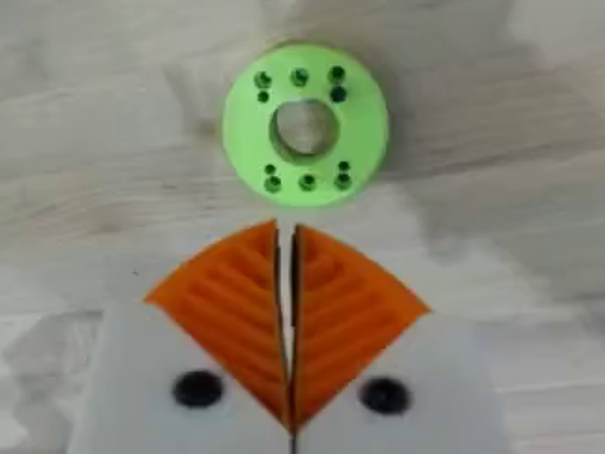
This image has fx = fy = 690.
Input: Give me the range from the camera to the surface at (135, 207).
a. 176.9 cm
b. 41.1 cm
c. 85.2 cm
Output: b.
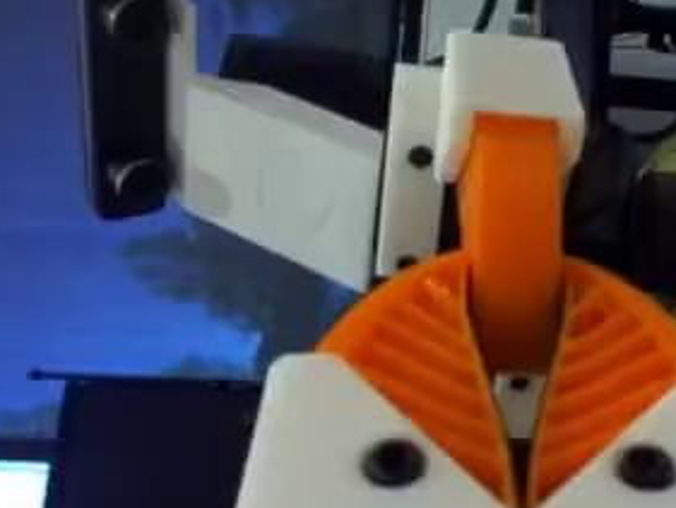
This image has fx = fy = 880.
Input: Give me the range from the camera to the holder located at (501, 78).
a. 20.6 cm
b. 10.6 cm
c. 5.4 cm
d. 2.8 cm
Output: a.
